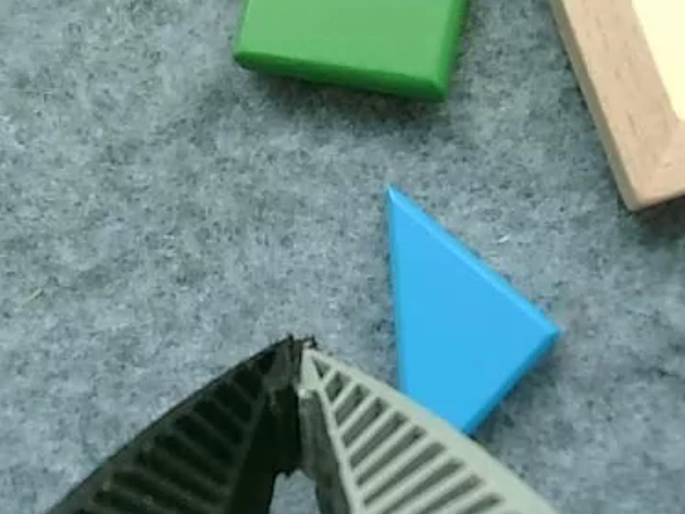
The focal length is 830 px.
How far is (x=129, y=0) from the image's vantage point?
0.148 metres

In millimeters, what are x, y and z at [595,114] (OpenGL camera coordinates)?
(39, 22, -128)

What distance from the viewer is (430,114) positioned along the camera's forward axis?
0.138 m

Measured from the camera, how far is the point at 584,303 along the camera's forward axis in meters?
0.133

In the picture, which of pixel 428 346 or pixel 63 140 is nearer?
pixel 428 346

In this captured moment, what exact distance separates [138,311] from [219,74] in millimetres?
44

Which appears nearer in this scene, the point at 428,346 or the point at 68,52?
the point at 428,346

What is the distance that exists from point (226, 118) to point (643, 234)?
72 mm

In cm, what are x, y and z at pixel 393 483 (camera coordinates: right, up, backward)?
(0.6, -2.5, -9.3)

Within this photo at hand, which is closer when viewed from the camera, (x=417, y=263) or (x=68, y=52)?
(x=417, y=263)

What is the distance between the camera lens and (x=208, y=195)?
0.471ft

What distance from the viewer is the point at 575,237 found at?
0.438ft

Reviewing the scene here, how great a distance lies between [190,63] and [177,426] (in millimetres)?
70

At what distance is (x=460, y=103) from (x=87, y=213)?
68mm

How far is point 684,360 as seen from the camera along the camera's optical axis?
0.130 m

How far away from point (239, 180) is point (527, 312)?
0.176 feet

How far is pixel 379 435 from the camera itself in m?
0.101

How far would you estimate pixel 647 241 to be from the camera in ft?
0.432

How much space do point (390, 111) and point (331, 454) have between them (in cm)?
6.3

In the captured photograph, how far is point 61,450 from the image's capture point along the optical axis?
145 millimetres

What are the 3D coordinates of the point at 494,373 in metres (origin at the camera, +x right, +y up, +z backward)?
(0.023, -0.017, -0.125)
